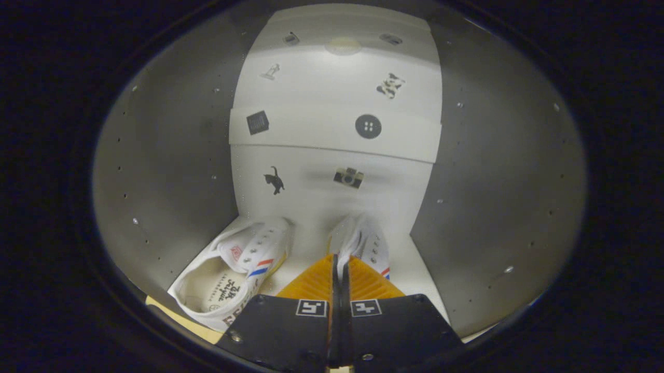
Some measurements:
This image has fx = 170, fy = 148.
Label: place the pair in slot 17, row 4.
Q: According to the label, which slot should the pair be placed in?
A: Slot 17
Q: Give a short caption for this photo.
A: Gripper reaching for white sneakers
Q: Give me the range from the camera to the spot at (433,97). A rough figure will do. Reply in plain English.
A: Maybe 202 mm.
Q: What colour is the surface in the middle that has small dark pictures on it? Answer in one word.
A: White
Q: Which is the more faraway one, the spot at (445,152) or the spot at (239,121)? Reply in plain English.
A: I'd go with the spot at (239,121).
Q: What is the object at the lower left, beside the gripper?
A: A white shoe
Q: Tell me the distance from the viewpoint to the point near (332,132). A rough figure will do. Reply in plain English.
A: It's roughly 241 mm from the lens.
